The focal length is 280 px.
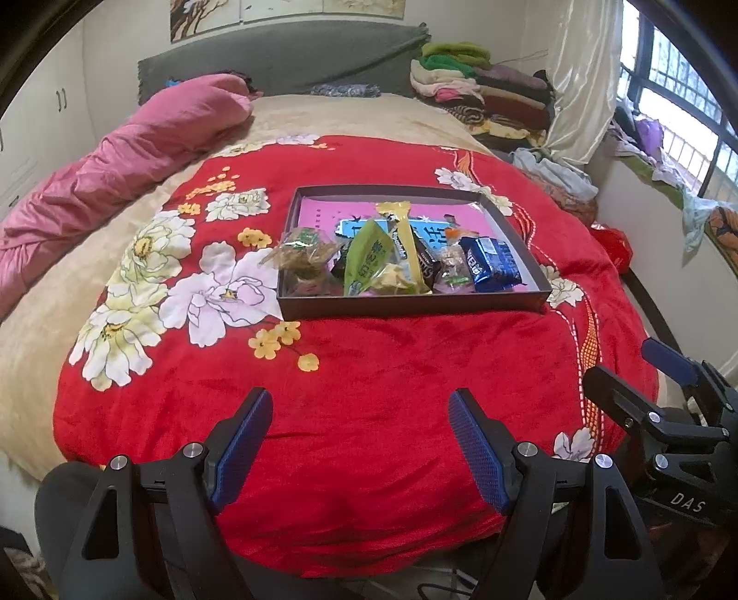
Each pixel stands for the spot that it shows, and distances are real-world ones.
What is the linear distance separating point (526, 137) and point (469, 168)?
4.363 ft

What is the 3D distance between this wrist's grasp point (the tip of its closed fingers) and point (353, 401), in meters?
0.100

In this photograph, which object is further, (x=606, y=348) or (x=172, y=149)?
(x=172, y=149)

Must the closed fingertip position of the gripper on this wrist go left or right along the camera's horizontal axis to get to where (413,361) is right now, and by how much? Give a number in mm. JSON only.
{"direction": "right", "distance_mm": 45}

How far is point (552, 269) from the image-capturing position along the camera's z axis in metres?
0.353

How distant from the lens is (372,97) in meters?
1.358

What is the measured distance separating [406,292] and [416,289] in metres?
0.013

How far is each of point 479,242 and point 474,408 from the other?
0.742 feet

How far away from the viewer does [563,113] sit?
1.045 m

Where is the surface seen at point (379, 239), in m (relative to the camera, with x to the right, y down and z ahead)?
(0.015, -0.070, 0.254)

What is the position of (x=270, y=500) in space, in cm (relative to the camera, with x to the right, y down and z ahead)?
(-6.9, 13.6, 17.1)

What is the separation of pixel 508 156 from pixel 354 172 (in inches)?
55.13

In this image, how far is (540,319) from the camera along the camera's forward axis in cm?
27.8

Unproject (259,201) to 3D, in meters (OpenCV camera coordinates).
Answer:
(-0.153, -0.168, 0.376)

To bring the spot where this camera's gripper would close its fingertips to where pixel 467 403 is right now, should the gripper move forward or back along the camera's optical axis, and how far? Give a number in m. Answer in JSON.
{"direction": "back", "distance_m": 0.029}

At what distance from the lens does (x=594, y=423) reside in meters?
0.211

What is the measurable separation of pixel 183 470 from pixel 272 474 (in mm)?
141

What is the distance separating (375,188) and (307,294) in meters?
0.227

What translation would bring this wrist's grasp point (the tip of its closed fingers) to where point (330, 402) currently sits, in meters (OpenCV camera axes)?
(-0.027, 0.035, 0.091)

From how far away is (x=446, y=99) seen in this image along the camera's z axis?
50.05 inches

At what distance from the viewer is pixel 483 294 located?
0.262 metres

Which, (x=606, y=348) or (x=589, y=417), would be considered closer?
(x=589, y=417)

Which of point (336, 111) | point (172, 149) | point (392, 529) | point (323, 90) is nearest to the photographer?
point (392, 529)

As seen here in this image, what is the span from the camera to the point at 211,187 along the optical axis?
420 mm

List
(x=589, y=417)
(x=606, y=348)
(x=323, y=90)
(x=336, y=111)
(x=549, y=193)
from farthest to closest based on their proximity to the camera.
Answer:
(x=323, y=90) → (x=549, y=193) → (x=336, y=111) → (x=606, y=348) → (x=589, y=417)

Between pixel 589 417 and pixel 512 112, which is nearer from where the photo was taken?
pixel 589 417

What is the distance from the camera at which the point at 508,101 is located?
1.226 meters
